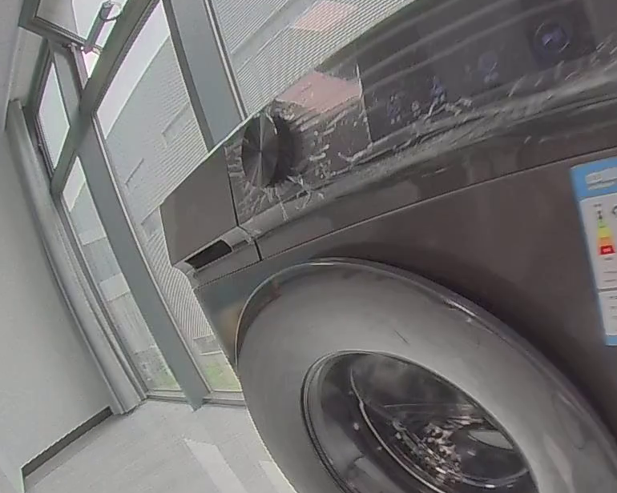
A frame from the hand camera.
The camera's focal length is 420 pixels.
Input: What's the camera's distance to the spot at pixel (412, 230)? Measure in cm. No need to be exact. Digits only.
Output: 29
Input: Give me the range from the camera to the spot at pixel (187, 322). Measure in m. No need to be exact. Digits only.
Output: 2.68
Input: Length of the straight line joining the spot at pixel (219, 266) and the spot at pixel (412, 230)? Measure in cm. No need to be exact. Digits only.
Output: 29
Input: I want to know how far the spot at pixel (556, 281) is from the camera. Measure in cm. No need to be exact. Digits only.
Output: 22
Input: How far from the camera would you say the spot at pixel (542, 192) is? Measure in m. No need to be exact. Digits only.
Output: 0.21
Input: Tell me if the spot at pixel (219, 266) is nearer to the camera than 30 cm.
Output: no
